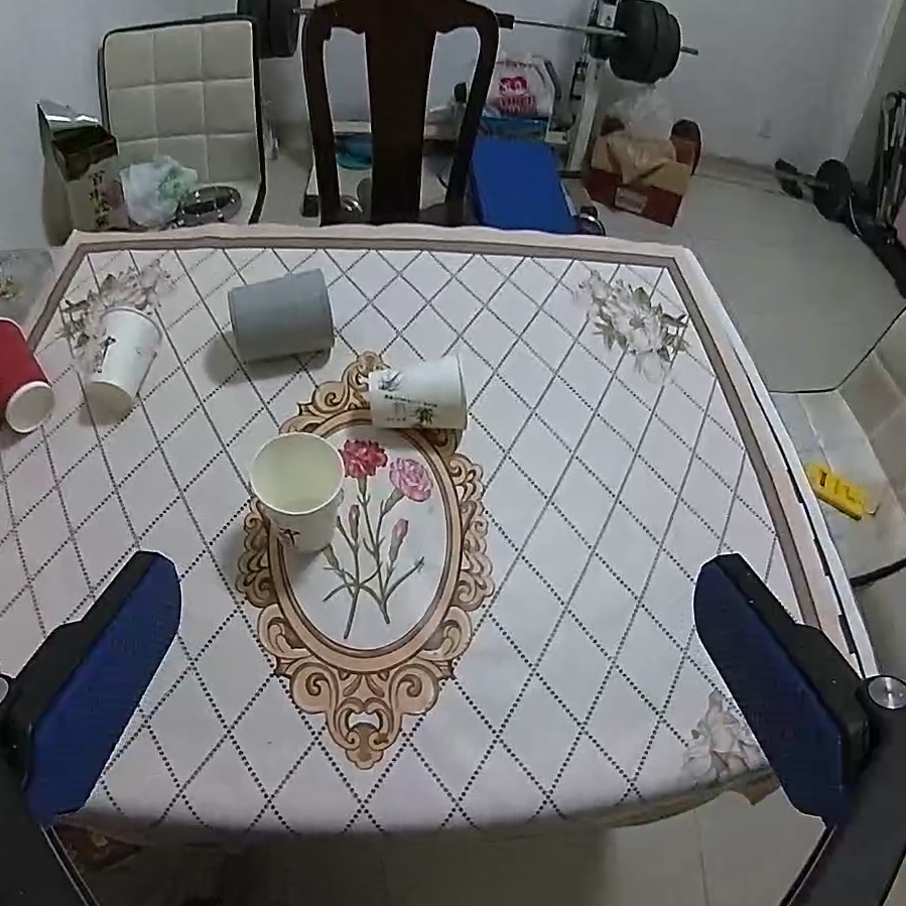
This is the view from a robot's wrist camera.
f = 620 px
(1) As the image shows it, is the white paper cup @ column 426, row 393 left or right of the barbell? Return JSON.
Solution: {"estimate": "left"}
(2) The barbell is the goal; which way does the white paper cup move relative to the camera: farther or closer? Return JSON.
Solution: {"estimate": "farther"}
(3) Is the 0.092 metres finger gap too small to fit the white paper cup? Return JSON.
Solution: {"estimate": false}
(4) Relative to the photo, should the white paper cup be pushed down or up so it arrives at the barbell? Return JSON.
Solution: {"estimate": "up"}
